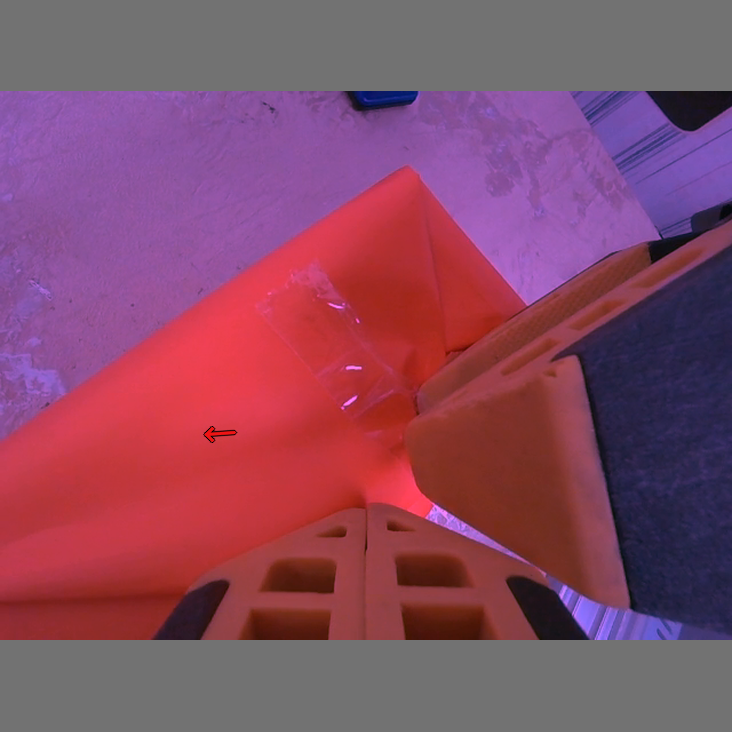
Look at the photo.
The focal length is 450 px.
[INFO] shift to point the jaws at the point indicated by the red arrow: 29 mm left and 24 mm up
